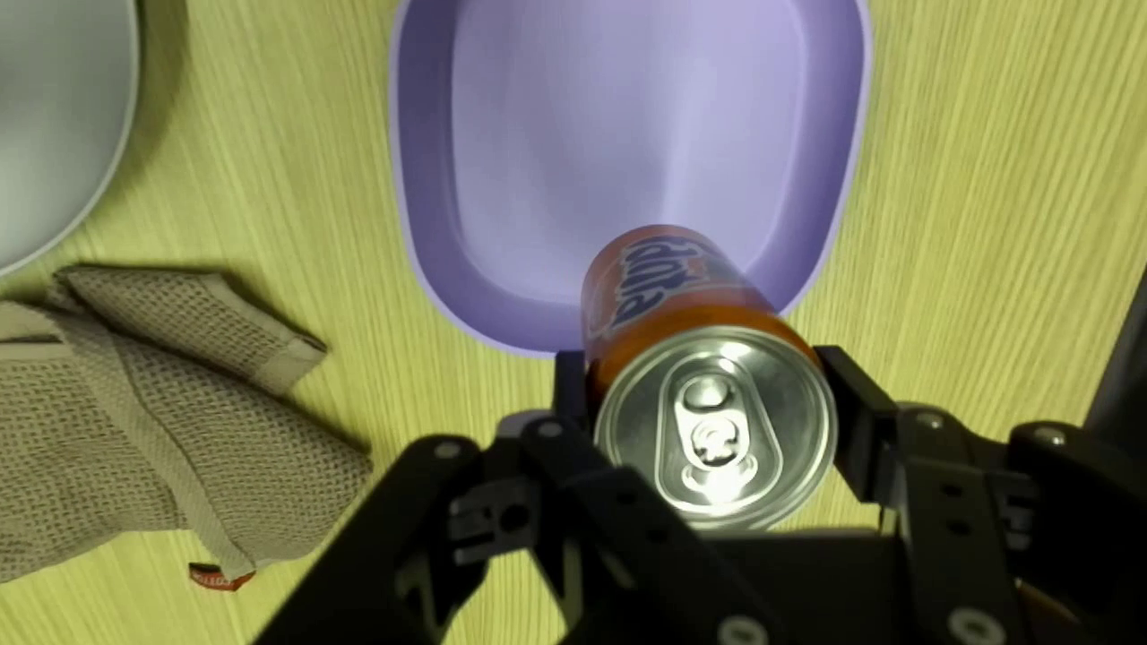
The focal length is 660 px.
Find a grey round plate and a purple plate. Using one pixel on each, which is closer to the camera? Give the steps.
Grey round plate: pixel (69, 38), depth: about 25.1 cm
Purple plate: pixel (599, 117), depth: about 27.8 cm
Compare the depths: 25.1 < 27.8
Closer: grey round plate
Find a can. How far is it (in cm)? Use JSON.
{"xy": [711, 395], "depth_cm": 15.1}
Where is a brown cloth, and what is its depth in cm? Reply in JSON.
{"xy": [157, 444], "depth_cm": 31.2}
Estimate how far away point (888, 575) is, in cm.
8.8
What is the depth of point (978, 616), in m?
0.071
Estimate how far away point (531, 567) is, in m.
0.401
